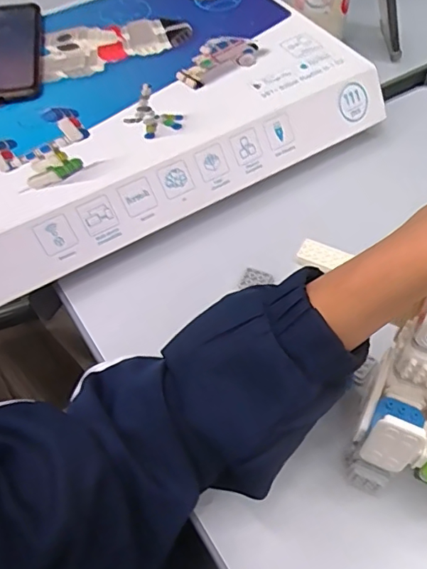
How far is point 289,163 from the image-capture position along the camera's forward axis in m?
0.513

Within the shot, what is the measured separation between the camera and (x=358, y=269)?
0.231 metres

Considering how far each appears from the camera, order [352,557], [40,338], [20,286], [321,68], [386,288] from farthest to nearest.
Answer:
[40,338], [321,68], [20,286], [352,557], [386,288]

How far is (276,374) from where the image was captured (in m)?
0.247

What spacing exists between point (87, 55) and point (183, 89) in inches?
4.45

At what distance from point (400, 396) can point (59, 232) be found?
0.299 metres

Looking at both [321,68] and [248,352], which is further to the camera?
[321,68]

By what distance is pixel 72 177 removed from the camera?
452mm

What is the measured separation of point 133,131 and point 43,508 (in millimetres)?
347

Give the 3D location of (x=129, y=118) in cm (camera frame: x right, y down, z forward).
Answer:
(-7.6, -15.0, 50.0)

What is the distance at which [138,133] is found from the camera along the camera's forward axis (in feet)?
1.589

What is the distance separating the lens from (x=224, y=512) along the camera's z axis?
0.332m

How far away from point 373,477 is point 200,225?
0.286 meters

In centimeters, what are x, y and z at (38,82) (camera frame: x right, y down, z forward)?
(-16.7, -19.1, 53.4)

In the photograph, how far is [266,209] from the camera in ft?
1.670

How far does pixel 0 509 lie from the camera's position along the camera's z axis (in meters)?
0.239

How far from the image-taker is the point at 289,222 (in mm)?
509

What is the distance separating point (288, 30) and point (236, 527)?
1.687 feet

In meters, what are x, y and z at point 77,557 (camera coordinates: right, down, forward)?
(-0.074, 0.150, 0.262)

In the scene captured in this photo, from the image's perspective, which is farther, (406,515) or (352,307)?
(406,515)

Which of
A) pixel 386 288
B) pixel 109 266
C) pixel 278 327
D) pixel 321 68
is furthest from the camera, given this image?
pixel 321 68

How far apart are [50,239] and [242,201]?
18.6 centimetres

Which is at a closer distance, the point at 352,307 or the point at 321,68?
the point at 352,307
